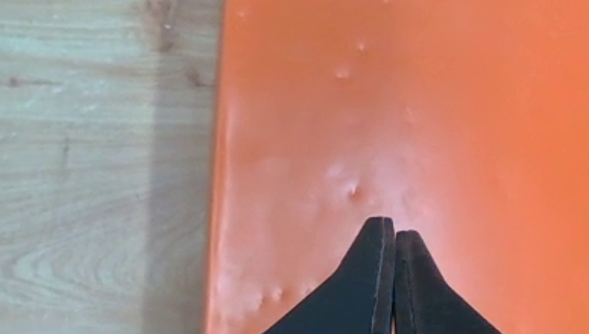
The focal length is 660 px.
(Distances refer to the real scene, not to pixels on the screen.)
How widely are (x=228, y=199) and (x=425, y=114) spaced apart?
8.6 centimetres

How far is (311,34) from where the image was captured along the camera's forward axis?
259 millimetres

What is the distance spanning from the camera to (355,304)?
0.317ft

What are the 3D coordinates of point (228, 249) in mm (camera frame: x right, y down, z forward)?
(-24, 31, 254)

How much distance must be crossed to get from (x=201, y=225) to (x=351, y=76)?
10.8cm

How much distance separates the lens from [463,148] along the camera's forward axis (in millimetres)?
266

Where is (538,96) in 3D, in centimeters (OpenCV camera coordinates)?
(10.6, -3.1, 27.2)

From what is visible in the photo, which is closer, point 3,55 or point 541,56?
point 541,56

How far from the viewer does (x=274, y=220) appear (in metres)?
0.256

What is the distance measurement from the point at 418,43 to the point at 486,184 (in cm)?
6.5

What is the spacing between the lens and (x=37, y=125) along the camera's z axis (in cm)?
30.8

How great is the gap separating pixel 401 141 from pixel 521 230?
65 mm

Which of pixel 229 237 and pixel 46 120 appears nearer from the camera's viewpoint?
pixel 229 237

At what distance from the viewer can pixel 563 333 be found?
0.270 metres

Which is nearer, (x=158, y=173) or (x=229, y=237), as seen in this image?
(x=229, y=237)

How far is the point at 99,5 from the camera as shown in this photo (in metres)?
0.312

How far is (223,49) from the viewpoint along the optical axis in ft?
0.837

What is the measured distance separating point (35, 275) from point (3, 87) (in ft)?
0.273

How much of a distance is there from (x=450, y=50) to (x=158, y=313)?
0.178 m

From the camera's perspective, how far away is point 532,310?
0.268 metres

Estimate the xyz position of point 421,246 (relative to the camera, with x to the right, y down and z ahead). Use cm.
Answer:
(2.5, 1.6, 12.7)
